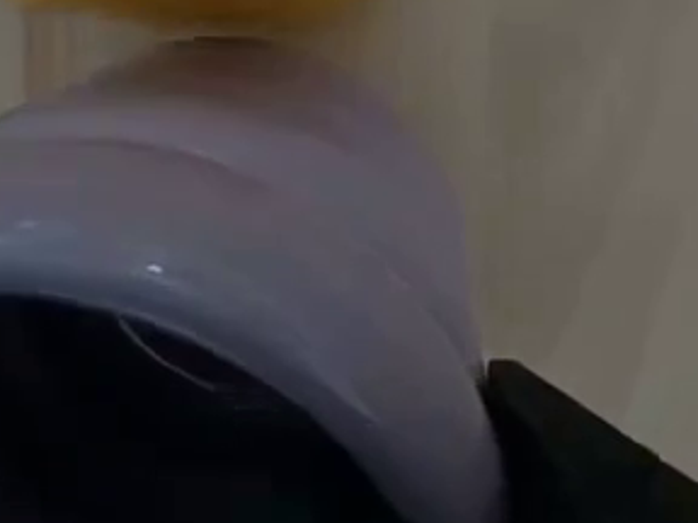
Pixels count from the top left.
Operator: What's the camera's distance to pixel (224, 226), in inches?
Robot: 2.8 in
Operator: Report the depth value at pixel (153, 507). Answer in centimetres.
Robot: 12.4 cm
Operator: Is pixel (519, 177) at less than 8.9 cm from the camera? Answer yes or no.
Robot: no
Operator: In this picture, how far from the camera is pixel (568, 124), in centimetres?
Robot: 18.7 cm
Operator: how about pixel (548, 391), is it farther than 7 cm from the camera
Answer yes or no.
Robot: yes
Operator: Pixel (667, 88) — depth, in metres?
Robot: 0.185 m
